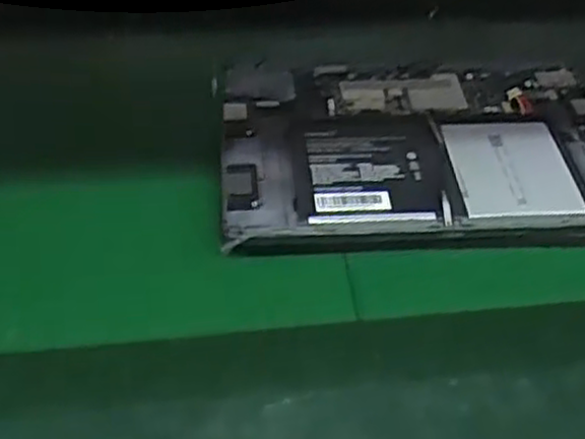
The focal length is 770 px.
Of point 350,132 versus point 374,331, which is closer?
point 374,331

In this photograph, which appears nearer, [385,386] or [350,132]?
[385,386]

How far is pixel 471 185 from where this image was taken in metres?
0.458

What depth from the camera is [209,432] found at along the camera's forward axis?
341 millimetres

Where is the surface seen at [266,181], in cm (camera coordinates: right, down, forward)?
(-1.5, -2.2, 45.4)

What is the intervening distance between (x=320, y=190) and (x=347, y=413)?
0.466 ft

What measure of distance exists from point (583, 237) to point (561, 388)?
0.106 m

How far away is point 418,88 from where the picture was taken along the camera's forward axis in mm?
525

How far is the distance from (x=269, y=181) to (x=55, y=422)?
0.183 m

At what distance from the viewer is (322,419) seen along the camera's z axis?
0.352 metres

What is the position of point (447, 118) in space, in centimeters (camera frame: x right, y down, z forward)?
(10.2, -6.7, 50.4)

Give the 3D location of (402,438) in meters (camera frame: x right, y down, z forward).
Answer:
(0.050, 0.099, 0.349)

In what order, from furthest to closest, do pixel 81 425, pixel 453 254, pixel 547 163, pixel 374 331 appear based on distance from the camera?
pixel 547 163 > pixel 453 254 > pixel 374 331 > pixel 81 425

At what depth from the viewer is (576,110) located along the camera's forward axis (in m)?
0.518

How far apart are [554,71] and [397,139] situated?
147mm

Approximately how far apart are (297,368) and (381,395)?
4.2 centimetres

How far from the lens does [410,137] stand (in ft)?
1.601

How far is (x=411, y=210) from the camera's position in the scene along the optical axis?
1.442 feet

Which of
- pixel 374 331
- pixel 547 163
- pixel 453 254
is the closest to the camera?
pixel 374 331

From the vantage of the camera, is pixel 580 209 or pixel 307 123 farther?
pixel 307 123

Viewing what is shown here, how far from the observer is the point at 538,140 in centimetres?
49.4

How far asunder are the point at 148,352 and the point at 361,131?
21.0 centimetres

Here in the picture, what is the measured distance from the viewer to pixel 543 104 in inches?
20.50
